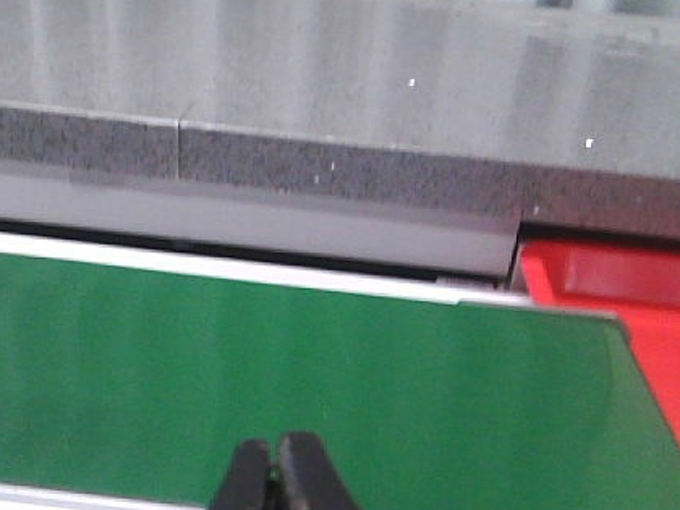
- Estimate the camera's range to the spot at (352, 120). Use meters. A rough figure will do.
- 0.54 meters
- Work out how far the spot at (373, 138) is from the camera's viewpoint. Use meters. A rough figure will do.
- 0.51 meters
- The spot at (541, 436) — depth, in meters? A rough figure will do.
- 0.30 meters
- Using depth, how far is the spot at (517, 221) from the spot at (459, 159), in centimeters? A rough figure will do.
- 6 centimeters
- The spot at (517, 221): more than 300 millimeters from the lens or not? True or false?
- True
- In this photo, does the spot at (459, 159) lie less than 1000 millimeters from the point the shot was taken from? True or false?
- True
